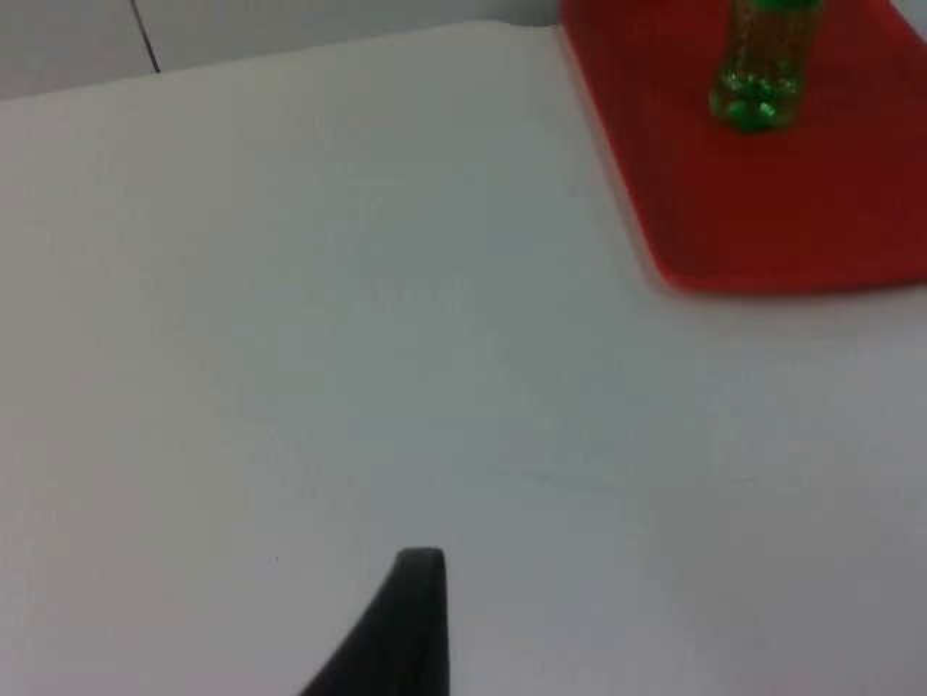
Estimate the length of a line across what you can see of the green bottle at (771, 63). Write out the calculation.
Real size ≈ 5.3 cm
Endpoints: (725, 53), (804, 70)
Size in pixels = √((804 - 725)² + (70 - 53)²) = 81 px
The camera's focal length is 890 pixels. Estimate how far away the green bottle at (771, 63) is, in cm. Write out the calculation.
Depth = focal length × real size / size in pixels = 890 × 5.3 / 81 = 58.2 cm
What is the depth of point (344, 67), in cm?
69.6
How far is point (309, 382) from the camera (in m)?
0.498
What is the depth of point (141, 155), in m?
0.634
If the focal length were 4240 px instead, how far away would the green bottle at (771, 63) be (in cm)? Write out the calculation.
Depth = focal length × real size / size in pixels = 4240 × 5.3 / 81 = 277.4 cm
